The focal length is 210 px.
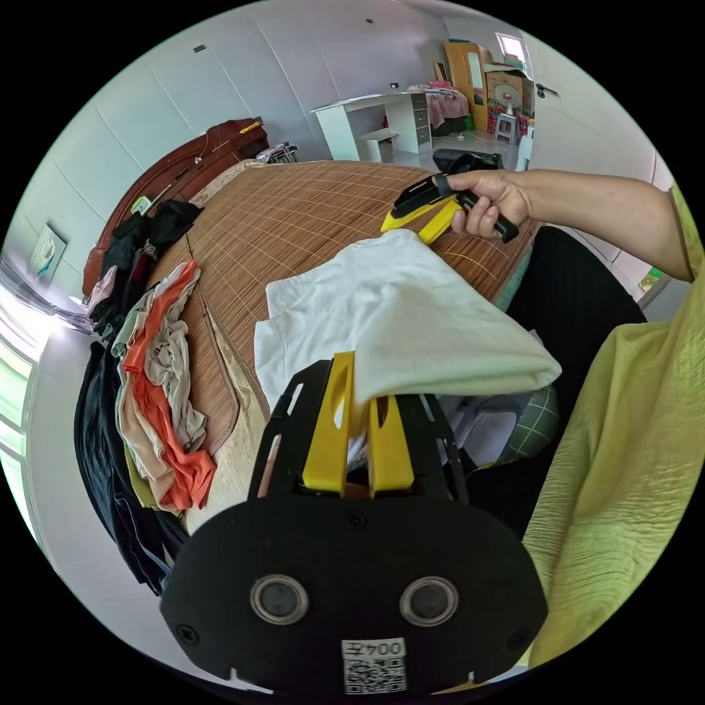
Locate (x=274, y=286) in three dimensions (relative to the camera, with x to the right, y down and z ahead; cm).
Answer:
(-18.7, -16.9, 44.2)

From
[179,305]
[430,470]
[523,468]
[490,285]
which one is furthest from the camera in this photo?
[179,305]

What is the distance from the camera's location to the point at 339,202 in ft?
1.918

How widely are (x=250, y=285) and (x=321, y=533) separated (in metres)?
0.626

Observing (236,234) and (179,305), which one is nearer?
(179,305)

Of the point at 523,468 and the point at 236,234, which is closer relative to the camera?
the point at 523,468

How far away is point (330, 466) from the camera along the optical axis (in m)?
0.064

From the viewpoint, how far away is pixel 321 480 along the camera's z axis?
6.0 centimetres

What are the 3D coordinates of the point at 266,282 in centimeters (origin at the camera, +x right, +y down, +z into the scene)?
(-23.9, -20.9, 51.2)

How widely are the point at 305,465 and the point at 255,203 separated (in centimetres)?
122.9

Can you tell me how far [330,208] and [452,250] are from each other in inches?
18.00

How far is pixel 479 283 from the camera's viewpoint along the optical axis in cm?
31.6

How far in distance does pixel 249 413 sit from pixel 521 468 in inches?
18.53

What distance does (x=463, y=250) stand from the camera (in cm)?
34.7

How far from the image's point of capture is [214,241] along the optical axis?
0.777 metres

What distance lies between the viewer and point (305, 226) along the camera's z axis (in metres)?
0.575

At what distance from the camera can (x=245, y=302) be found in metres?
0.506

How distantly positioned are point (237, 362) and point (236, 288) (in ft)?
0.869

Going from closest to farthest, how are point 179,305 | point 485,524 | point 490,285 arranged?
point 485,524
point 490,285
point 179,305

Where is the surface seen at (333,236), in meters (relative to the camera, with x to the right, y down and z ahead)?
(-0.061, -0.340, 0.515)

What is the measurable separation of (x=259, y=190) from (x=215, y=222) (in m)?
0.326

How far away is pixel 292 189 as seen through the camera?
2.472 feet
